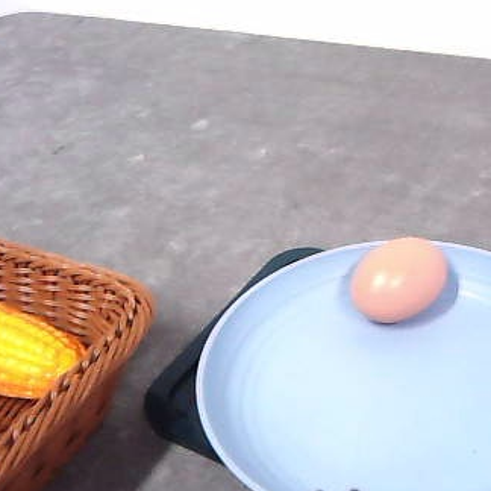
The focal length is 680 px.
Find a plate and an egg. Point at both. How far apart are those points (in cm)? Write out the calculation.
Plate: at (464, 412), depth: about 33.2 cm
Egg: at (400, 276), depth: about 36.0 cm
Gap across the image: about 7.5 cm
Depth gap = 36.0 - 33.2 = 2.8 cm
Straight-line distance = sqrt(gap across the image^2 + depth gap^2) = sqrt(7.5^2 + 2.8^2) = 8.0 cm
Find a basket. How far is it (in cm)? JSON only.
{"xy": [9, 446], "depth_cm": 27.4}
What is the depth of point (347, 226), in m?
0.470
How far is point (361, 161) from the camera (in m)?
0.532
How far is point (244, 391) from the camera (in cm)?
34.5
